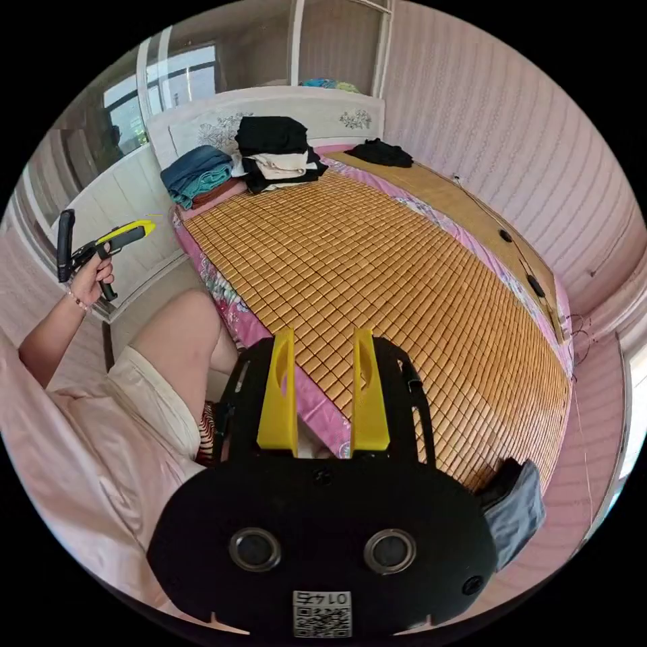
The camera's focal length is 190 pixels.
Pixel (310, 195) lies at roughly seventy-eight centimetres from the camera.
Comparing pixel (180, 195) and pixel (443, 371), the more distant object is pixel (180, 195).
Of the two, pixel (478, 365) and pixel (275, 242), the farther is pixel (275, 242).
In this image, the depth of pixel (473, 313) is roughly fifty-six centimetres.
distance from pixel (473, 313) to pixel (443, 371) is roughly twenty-nine centimetres
